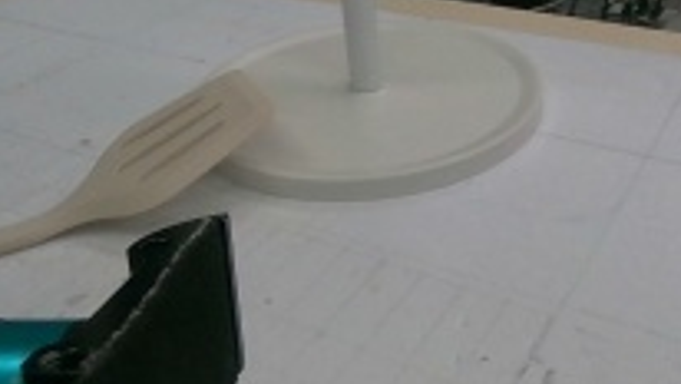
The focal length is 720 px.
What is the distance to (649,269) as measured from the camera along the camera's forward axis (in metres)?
0.286

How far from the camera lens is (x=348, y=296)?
0.297m

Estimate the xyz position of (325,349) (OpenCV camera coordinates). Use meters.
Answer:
(-0.005, 0.060, 0.274)

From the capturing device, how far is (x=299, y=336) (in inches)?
11.08

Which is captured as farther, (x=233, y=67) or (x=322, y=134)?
(x=233, y=67)

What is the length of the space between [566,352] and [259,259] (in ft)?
0.463

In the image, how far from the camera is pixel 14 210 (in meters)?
0.385

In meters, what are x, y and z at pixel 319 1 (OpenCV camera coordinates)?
(-0.015, -0.155, 0.603)

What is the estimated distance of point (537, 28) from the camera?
0.523 meters

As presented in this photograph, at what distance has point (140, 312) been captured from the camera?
77mm

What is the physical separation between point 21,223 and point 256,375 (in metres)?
0.167

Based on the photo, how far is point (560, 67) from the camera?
17.90 inches

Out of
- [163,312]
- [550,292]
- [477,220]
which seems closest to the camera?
[163,312]

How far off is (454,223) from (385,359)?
0.088m

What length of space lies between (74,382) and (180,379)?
0.066 ft

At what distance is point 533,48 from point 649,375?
0.967 feet

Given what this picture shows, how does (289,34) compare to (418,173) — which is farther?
(289,34)

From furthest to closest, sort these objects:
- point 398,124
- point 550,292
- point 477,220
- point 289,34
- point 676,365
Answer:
point 289,34 > point 398,124 > point 477,220 > point 550,292 > point 676,365

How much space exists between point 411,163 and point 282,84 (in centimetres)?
12.7

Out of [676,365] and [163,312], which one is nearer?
[163,312]

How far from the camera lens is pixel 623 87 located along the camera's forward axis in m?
0.423

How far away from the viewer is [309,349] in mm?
275

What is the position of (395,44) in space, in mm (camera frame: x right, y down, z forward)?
(38, -98, 484)
